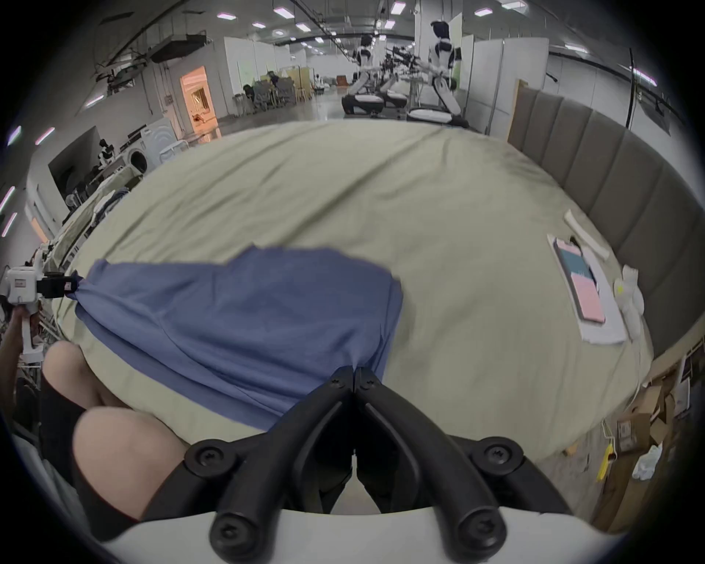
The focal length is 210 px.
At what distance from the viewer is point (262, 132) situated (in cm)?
71.2

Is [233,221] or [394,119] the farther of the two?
[394,119]

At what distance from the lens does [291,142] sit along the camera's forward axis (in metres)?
0.547

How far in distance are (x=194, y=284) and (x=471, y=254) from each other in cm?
35.0

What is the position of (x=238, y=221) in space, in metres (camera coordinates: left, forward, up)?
(0.180, 0.290, 0.096)

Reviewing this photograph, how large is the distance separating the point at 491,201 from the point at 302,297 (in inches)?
14.91

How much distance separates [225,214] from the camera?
0.306 meters

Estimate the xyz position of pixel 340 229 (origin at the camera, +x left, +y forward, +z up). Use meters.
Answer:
(0.015, 0.269, 0.069)

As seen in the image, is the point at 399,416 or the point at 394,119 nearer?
the point at 399,416

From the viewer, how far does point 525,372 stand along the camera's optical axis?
0.148 meters

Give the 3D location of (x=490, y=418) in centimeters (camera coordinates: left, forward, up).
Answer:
(-11.9, 12.9, -11.7)

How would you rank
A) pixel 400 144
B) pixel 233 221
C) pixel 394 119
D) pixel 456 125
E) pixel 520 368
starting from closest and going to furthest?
1. pixel 520 368
2. pixel 233 221
3. pixel 400 144
4. pixel 456 125
5. pixel 394 119

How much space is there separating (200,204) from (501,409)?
0.564 metres

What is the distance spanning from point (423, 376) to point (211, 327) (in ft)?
0.726

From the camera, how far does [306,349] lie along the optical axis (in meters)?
0.185

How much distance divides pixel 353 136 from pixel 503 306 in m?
0.624

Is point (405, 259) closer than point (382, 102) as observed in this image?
Yes

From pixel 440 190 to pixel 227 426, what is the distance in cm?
45.1

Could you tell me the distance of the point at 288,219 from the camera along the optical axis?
0.285 metres

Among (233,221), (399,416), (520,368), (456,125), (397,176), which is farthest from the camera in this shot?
(456,125)

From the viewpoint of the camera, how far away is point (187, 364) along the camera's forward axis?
0.179 meters

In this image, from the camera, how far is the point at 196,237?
274 millimetres

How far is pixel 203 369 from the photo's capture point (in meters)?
0.177
